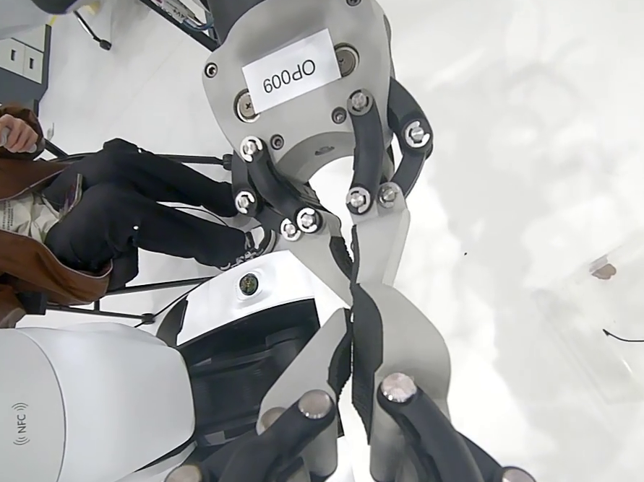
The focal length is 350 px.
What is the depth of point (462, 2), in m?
0.296
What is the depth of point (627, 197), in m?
0.230
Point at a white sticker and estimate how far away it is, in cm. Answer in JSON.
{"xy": [304, 66], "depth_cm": 12.1}
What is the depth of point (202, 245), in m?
0.970
